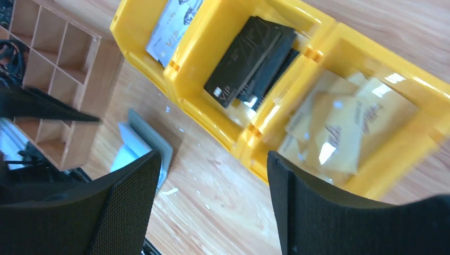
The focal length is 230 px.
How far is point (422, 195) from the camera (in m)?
0.242
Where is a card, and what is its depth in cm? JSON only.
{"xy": [338, 110], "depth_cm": 25.6}
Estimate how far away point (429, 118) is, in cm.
19.4
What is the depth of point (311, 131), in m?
0.269
